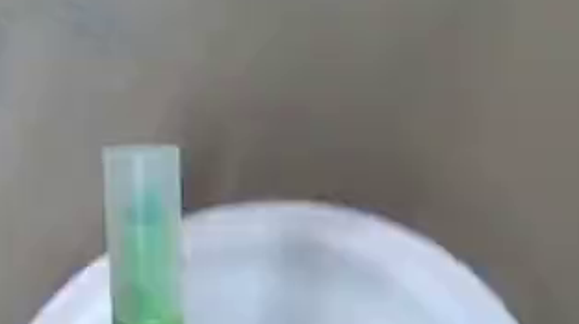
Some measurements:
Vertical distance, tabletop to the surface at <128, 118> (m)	0.00
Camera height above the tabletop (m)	0.23
